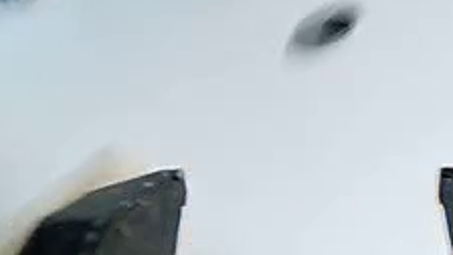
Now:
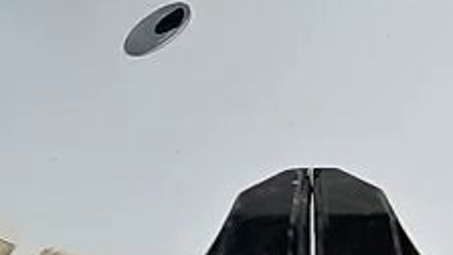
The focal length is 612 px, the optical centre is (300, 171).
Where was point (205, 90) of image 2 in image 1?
[370, 104]
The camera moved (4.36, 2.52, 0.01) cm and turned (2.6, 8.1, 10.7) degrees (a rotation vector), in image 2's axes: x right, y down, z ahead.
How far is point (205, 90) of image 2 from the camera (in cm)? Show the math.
In image 1: (370, 104)
Lens distortion: small
With the camera's turn undone = (370, 104) rotated by (-2.6, -8.1, -10.7) degrees = (273, 128)
Parallax in x = 273 − 205 = 68 px
Pixels from centre = 273 − 300 = -27 px
Depth = (focal length × move right − pixels from centre × move ahead) ÷ parallax = (612 × 4.36 − (-27) × 0.01) ÷ 68 = (2668.32 − (-0.27)) ÷ 68 = 2668.59 ÷ 68 = 39.2 cm
